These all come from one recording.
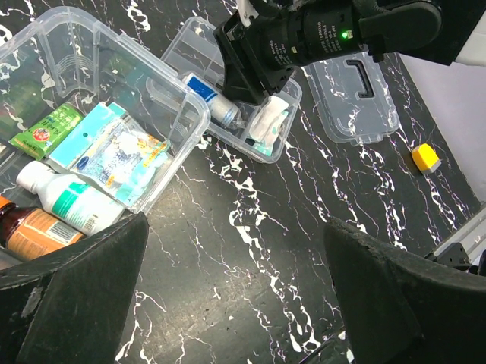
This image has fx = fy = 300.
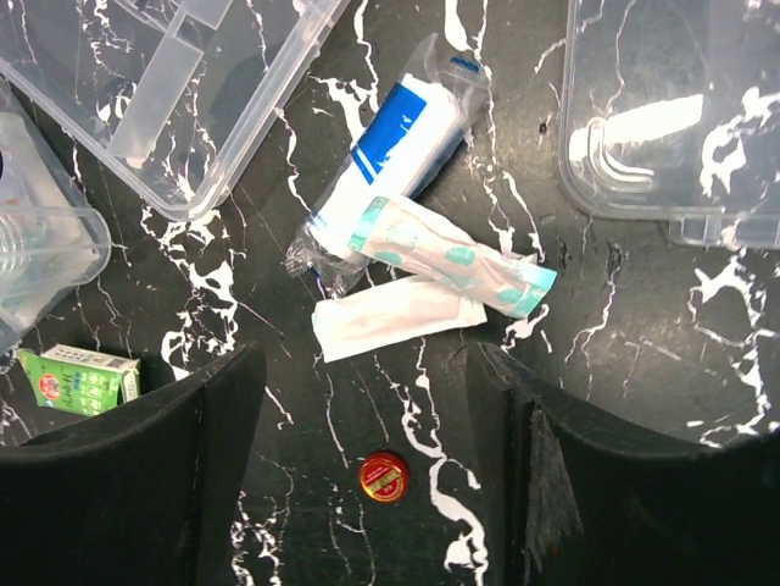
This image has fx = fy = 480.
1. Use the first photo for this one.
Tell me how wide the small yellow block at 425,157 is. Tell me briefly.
The small yellow block at 425,157: about 4.8cm.
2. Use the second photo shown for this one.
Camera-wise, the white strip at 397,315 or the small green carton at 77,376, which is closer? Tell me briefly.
The white strip, by the look of it.
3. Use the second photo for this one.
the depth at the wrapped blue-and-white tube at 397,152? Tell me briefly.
Around 19.5cm.
